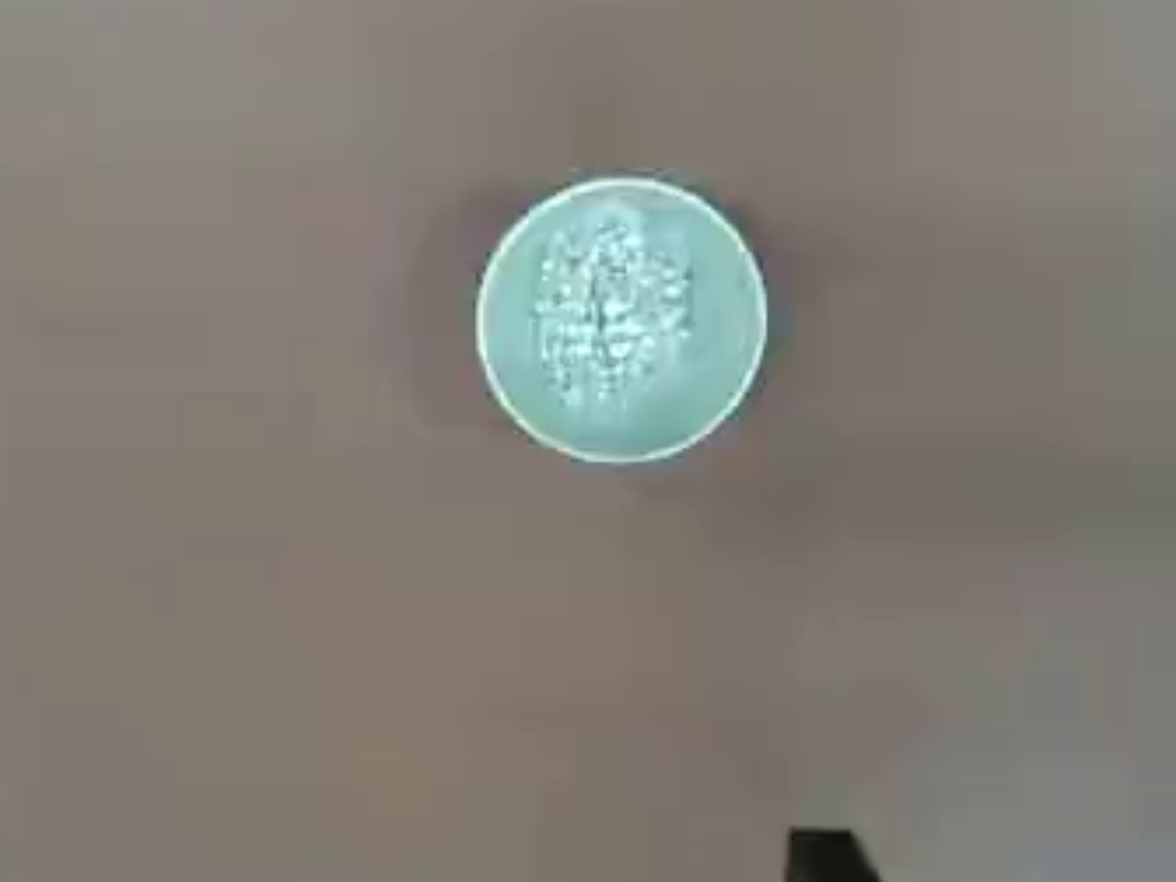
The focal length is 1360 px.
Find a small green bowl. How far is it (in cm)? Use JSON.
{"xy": [621, 320], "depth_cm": 61.2}
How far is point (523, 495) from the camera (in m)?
0.641
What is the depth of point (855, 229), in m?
0.609
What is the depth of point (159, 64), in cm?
60.1
